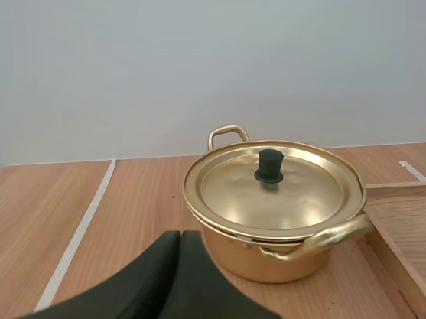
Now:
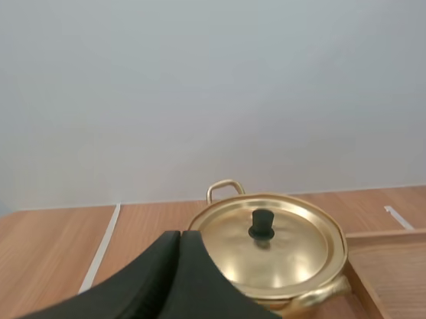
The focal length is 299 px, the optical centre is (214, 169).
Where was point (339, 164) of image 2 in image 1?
[350, 119]
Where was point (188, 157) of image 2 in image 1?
[188, 110]
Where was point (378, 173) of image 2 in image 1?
[391, 129]
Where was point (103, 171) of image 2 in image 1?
[98, 125]
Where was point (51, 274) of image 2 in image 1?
[41, 225]
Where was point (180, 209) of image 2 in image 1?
[180, 163]
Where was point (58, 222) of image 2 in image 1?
[50, 176]
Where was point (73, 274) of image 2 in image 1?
[64, 225]
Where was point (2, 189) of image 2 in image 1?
out of view
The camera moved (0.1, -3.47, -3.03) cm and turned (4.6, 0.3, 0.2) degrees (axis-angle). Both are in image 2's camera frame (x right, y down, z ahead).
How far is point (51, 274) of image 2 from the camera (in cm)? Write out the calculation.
Same point in image 1: (41, 225)
Lens distortion: small
Corrected for the turn = (41, 225) rotated by (-4.6, -0.3, -0.2) degrees = (36, 251)
Shift in y = 251 - 274 = -23 px
Pixels from centre = 251 - 169 = 82 px
Depth = (focal length × move down - pixels from centre × move ahead) / shift = (299 × (-3.47) - 82 × (-3.03)) / (-23) = (-1037.53 - (-248.46)) / (-23) = -789.07 / (-23) = 34.3 cm
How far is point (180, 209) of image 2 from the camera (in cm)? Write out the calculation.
Same point in image 1: (180, 163)
Lens distortion: small
Corrected for the turn = (180, 163) rotated by (-4.6, -0.3, -0.2) degrees = (178, 187)
Shift in y = 187 - 209 = -22 px
Pixels from centre = 187 - 169 = 18 px
Depth = (focal length × move down - pixels from centre × move ahead) / shift = (299 × (-3.47) - 18 × (-3.03)) / (-22) = (-1037.53 - (-54.54)) / (-22) = -982.99 / (-22) = 44.7 cm
